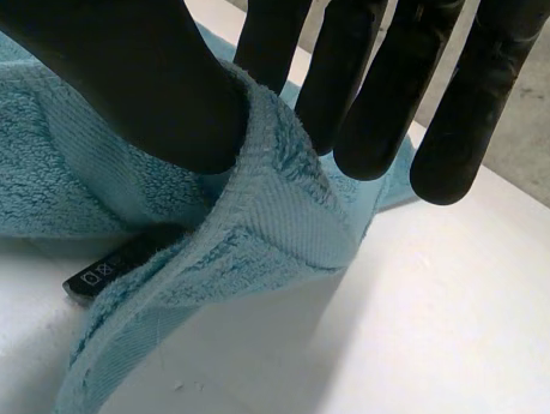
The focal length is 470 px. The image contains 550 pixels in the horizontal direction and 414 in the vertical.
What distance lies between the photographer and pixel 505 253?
41.7cm

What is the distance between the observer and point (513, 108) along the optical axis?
23.25 inches

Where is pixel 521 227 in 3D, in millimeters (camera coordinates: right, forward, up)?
(265, 495, -22)

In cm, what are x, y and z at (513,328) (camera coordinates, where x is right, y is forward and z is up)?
(16.4, 31.9, -8.3)

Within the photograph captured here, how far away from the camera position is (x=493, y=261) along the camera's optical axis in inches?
15.50

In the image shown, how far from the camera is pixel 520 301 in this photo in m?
0.354

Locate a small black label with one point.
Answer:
(115,268)

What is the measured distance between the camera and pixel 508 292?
358 mm

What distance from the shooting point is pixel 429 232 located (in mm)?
387

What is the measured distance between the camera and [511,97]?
0.587 meters

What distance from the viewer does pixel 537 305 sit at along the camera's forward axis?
362 millimetres

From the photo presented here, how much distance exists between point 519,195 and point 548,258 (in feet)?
0.504

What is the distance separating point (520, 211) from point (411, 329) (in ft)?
1.119
